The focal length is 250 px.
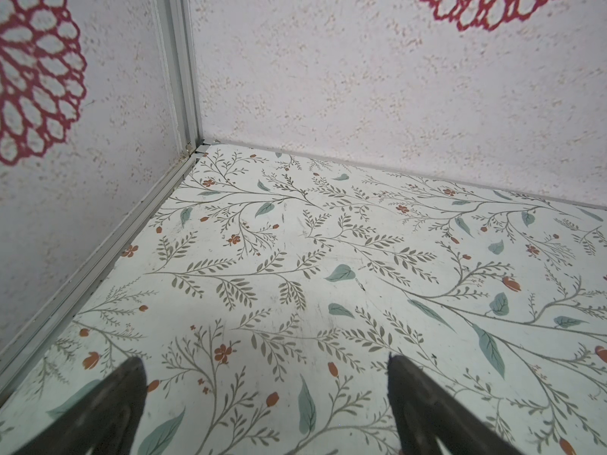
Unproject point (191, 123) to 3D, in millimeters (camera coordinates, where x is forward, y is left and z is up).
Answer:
(428, 199, 173)

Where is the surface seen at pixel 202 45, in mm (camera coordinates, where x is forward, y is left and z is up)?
(372, 157, 262)

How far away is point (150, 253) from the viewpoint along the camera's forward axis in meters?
0.245

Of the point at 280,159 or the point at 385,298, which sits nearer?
the point at 385,298

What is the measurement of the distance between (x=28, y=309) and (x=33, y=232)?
0.072 m

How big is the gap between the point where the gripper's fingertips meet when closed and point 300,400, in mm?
109

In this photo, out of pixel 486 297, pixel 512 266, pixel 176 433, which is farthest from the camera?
pixel 512 266

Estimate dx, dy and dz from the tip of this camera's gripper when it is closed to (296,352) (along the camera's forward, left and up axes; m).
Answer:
(0.111, -0.006, -0.043)

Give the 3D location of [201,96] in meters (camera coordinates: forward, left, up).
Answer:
(0.420, 0.178, 0.212)

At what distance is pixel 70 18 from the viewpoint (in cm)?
21.2

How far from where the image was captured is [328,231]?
1.004ft

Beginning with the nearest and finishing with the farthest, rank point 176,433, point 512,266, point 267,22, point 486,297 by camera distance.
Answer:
point 176,433
point 486,297
point 512,266
point 267,22

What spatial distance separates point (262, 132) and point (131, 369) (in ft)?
1.386

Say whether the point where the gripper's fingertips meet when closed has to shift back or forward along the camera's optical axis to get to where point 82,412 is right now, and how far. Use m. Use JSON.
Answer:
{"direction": "back", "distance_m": 0.032}

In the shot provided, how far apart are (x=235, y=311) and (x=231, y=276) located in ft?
0.116

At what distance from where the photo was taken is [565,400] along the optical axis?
0.217m

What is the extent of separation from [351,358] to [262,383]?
0.235 feet

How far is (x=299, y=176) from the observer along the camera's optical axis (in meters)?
0.378

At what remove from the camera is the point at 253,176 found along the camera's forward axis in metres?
0.363

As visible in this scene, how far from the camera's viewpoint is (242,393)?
0.177 m

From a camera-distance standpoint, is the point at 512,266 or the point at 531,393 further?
the point at 512,266

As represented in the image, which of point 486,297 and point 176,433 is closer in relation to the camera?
point 176,433

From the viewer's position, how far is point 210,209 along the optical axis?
0.304 m

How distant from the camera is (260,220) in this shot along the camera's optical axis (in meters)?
0.303

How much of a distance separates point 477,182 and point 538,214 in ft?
0.326

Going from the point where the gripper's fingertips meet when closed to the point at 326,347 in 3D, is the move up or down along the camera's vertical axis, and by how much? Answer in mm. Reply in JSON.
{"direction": "down", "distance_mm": 41}

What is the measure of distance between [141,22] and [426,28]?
1.197 feet
